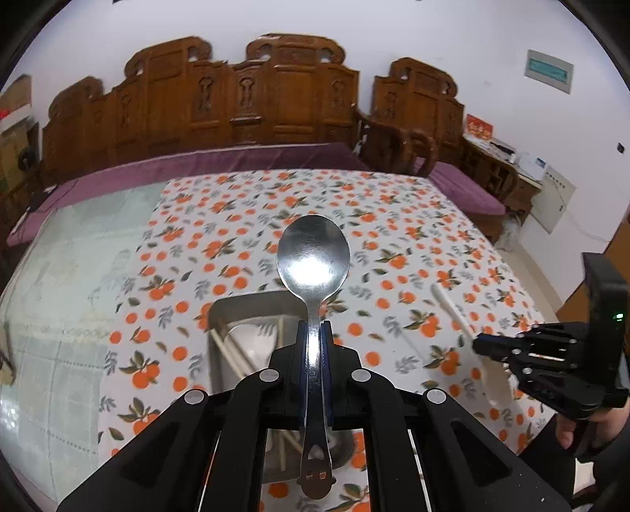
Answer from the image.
**Question:** closest to cam between the spot at pixel (257, 156) and the spot at pixel (468, 135)? Reply in plain English.
**Answer:** The nearer one is the spot at pixel (257, 156).

**Question:** Estimate the camera's range to the spot at pixel (410, 323). (in cm) Reply in plain English.
**Answer:** I'd say 34.1 centimeters.

**Question:** Which is at a greater distance from the camera, the spot at pixel (327, 166) or the spot at pixel (197, 299)? Reply in plain English.
**Answer:** That's the spot at pixel (327, 166).

